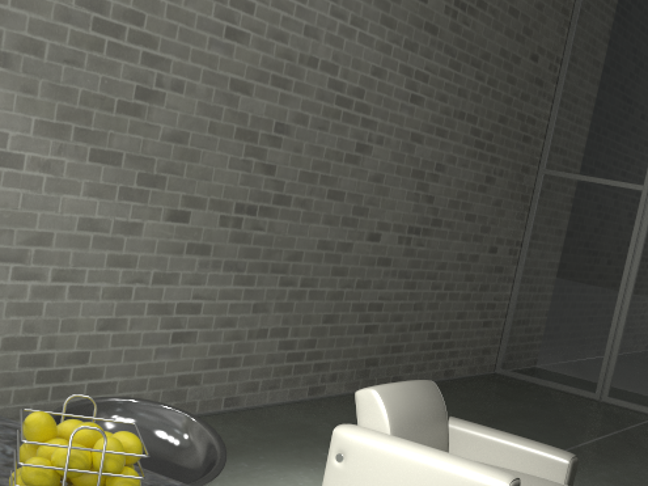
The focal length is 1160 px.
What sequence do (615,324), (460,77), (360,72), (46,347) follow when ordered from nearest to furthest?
1. (46,347)
2. (360,72)
3. (460,77)
4. (615,324)

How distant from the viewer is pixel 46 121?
548 cm

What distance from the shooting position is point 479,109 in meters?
9.83

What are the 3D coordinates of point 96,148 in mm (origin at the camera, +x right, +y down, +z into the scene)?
(-1136, -467, 5817)

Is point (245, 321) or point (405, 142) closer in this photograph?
point (245, 321)

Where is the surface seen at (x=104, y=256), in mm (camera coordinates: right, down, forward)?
(-1142, 68, 6013)

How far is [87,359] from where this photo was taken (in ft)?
19.8

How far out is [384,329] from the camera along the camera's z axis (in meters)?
9.09

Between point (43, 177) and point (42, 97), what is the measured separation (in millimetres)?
376

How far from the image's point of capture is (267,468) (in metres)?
6.13

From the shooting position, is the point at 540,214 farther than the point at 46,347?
Yes

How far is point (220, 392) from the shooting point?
7.22m

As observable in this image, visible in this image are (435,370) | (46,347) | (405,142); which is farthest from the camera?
(435,370)

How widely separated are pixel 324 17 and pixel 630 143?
14.8ft

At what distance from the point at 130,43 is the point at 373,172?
2894 mm

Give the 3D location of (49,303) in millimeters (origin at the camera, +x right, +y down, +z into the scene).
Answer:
(-1364, 298, 5715)

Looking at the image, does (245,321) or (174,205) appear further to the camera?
(245,321)

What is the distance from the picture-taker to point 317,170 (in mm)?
7732

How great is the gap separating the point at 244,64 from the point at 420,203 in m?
2.81

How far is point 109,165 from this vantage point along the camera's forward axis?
5.92 m

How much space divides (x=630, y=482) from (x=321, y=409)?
211 cm

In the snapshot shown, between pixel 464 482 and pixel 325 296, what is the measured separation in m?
3.58

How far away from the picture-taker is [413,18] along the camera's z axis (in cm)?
848
